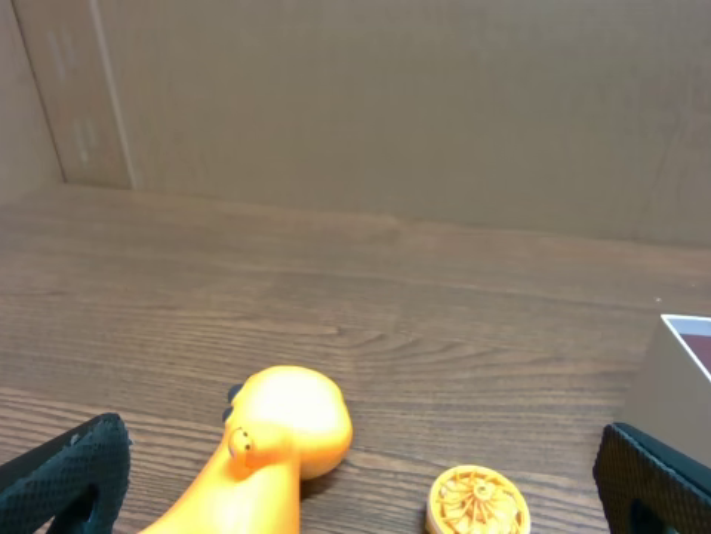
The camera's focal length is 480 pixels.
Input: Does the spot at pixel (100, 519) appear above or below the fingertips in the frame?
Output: Below.
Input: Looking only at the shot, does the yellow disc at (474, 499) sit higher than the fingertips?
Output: No.
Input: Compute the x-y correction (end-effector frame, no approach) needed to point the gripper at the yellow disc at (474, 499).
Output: Right: 2.2 inches, down: 5.7 inches.
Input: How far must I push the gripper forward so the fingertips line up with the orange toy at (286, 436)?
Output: 4.0 inches.
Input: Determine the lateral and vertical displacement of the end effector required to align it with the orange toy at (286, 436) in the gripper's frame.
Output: Left: 1.5 inches, down: 4.0 inches.
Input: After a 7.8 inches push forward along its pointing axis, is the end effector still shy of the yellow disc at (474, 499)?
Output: No.
